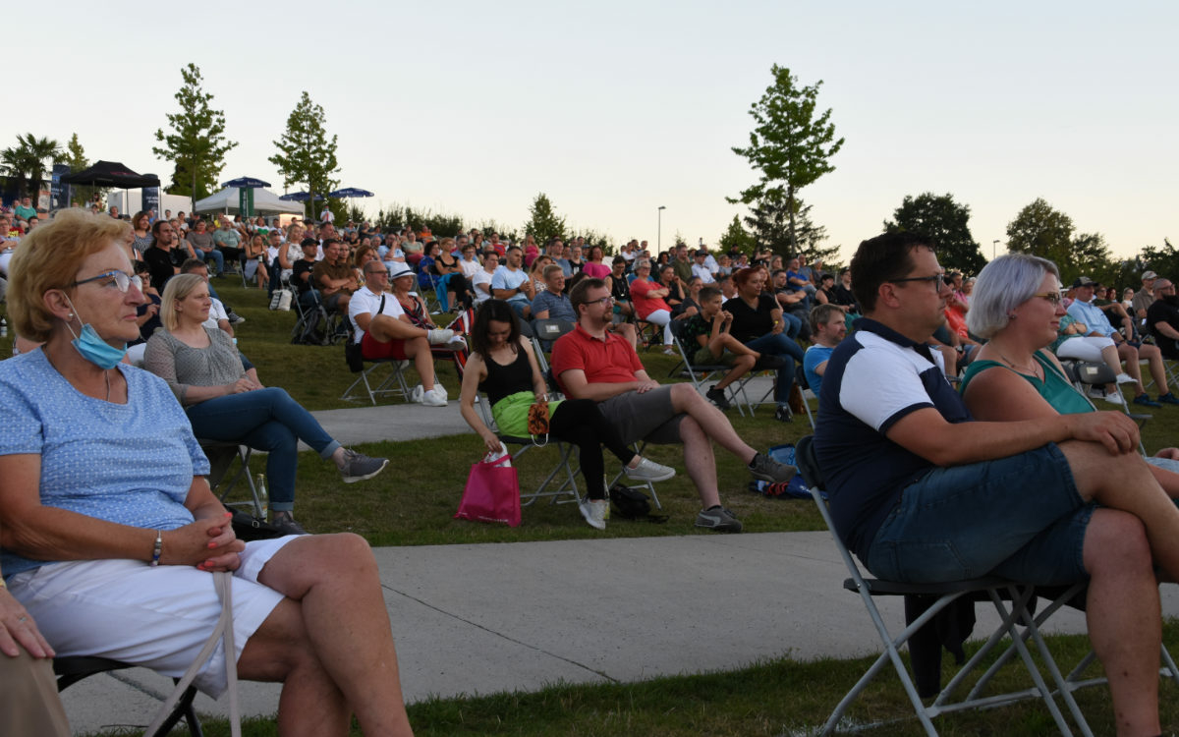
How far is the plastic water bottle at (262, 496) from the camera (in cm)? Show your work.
Endpoints: (260, 472), (263, 519)
Physical size ≈ 26.6 cm
Size in the image = √((263 - 260)² + (519 - 472)²) = 47 px
Focal length ≈ 1050 px
Depth = focal length × physical size / size in the image = 1050 × 26.6 / 47 = 594.3 cm
